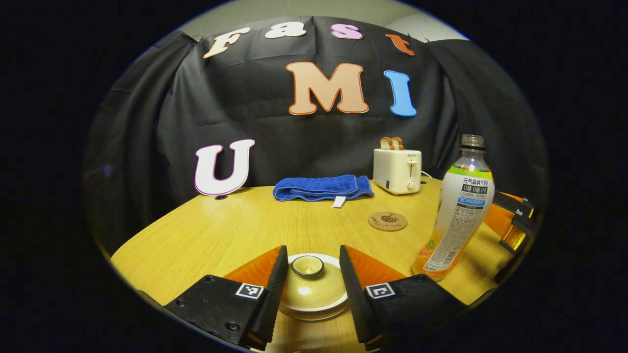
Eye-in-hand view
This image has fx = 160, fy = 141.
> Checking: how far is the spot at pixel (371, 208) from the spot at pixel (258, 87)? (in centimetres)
Roughly 70.4 cm.
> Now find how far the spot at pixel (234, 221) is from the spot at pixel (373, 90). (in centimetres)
I'd say 77.6 cm.
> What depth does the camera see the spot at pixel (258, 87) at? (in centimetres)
I'd estimate 56.4 cm.
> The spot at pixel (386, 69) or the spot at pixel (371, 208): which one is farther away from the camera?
The spot at pixel (386, 69) is further.
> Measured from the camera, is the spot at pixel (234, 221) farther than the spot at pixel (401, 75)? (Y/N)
N
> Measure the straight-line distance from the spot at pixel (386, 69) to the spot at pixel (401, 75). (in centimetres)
Close to 8.4 cm.
